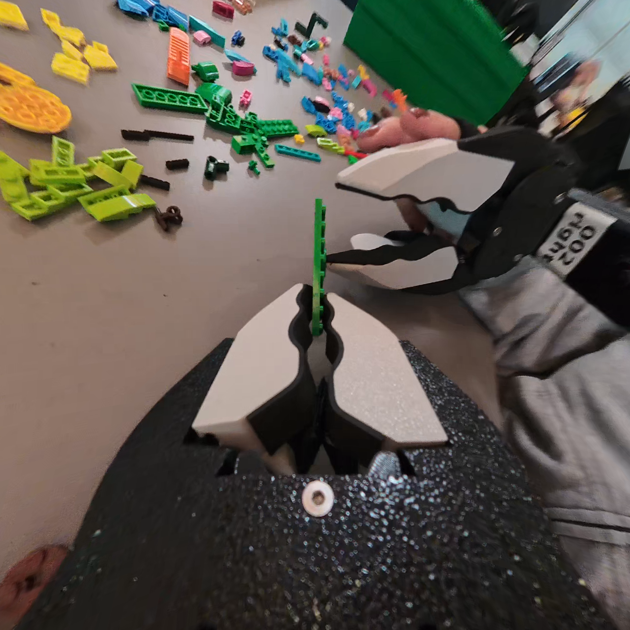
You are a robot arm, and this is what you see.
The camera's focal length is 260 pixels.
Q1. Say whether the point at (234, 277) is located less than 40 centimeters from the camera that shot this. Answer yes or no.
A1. yes

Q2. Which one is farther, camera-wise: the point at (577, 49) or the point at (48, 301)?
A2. Looking at the point at (577, 49) and the point at (48, 301), the one further back is the point at (577, 49).

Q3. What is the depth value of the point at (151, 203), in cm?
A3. The z-distance from the camera to the point at (151, 203) is 15.4 centimeters.

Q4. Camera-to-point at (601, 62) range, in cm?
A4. Measured from the camera, the point at (601, 62) is 423.4 centimeters away.

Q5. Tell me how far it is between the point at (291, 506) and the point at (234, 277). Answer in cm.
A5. Measured in 3D, the distance from the point at (291, 506) to the point at (234, 277) is 13.9 centimeters.

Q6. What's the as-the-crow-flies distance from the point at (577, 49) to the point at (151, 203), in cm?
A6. The actual distance between the point at (577, 49) and the point at (151, 203) is close to 731.0 centimeters.

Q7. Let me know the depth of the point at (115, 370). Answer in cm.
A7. Relative to the camera, the point at (115, 370) sits at a depth of 11.7 centimeters.

